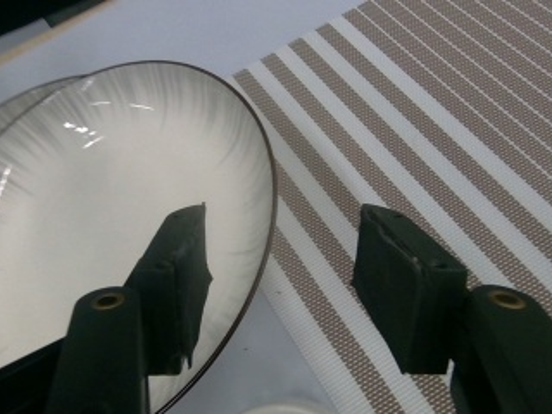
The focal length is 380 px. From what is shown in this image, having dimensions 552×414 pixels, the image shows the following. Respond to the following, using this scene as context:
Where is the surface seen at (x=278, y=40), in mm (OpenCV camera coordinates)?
(1, -117, 265)

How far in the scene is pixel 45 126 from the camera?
0.218m

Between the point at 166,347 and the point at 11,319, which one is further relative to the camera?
the point at 11,319

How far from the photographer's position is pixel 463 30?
0.256m

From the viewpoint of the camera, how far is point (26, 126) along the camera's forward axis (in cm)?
21.5

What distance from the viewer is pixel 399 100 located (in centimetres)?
23.8

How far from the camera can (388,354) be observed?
0.183 metres

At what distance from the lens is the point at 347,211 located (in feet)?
0.695

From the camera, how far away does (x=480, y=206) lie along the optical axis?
20.8 cm

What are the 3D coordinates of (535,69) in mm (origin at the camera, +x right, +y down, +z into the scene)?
(157, -84, 240)

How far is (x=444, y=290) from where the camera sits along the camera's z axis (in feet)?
0.239

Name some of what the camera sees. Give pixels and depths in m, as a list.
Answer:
- striped mat (442, 130): 0.228 m

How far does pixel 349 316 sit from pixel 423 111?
13.2 centimetres

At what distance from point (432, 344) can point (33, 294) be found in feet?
0.674

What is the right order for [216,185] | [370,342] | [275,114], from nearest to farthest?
[370,342], [216,185], [275,114]

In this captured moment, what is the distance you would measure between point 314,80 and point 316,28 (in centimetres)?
4.6

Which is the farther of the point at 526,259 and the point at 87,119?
the point at 87,119

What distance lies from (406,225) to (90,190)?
193 millimetres
